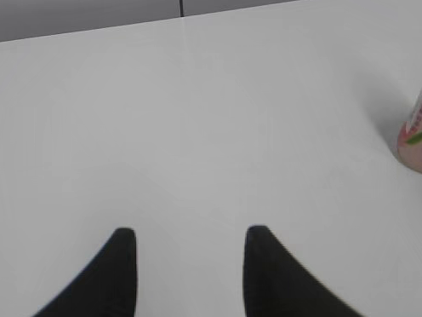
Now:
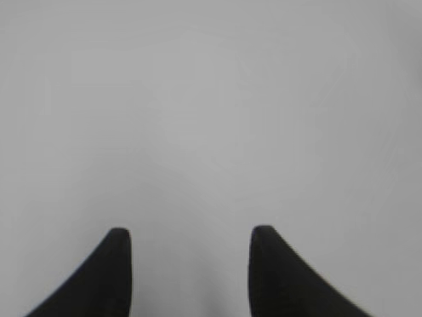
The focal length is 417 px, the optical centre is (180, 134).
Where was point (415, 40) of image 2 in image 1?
[371, 78]
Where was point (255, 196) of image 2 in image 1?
[256, 159]
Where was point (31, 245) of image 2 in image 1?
[120, 178]
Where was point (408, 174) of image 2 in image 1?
[352, 152]
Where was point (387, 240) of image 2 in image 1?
[333, 185]
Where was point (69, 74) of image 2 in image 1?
[140, 87]
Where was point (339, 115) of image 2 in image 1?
[314, 119]
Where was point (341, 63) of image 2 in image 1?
[320, 89]
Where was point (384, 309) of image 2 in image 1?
[326, 217]
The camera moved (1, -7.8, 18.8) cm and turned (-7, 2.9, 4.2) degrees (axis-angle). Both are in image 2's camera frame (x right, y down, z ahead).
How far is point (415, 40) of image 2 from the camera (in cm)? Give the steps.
Same point in image 1: (371, 78)
Lens distortion: small
Without the rotation = (371, 78) rotated by (7, -2.9, -4.2) degrees = (344, 14)
Disparity in x = 344 - 415 = -71 px
Pixels from centre = 344 - 180 = 164 px
Depth = (focal length * move right - pixels from centre * move ahead) / disparity = (417 * 1 - 164 * 18.8) / (-71) = (417 - 3083.2) / (-71) = -2666.2 / (-71) = 37.6 cm
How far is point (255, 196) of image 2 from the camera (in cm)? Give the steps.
Same point in image 1: (256, 159)
Lens distortion: small
Without the rotation = (256, 159) rotated by (7, -2.9, -4.2) degrees = (234, 103)
Disparity in y = 103 - 196 = -93 px
Pixels from centre = 103 - 134 = -31 px
Depth = (focal length * move down - pixels from centre * move ahead) / disparity = (417 * (-7.8) - (-31) * 18.8) / (-93) = (-3252.6 - (-582.8)) / (-93) = -2669.8 / (-93) = 28.7 cm
